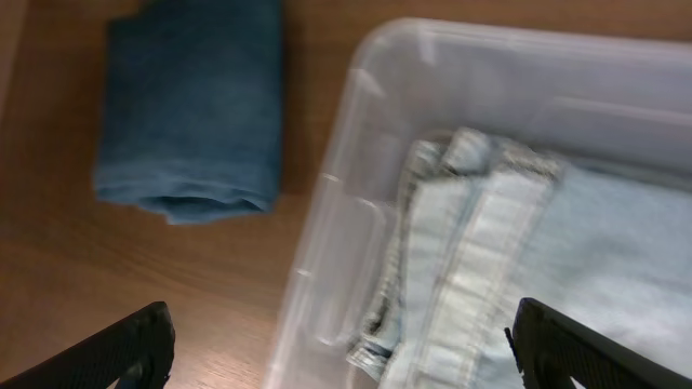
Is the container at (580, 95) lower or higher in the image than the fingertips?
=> higher
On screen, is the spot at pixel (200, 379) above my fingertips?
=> no
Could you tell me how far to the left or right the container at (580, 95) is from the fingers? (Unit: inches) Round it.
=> right: 5 inches
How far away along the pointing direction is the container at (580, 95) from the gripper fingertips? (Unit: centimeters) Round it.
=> approx. 11 centimeters
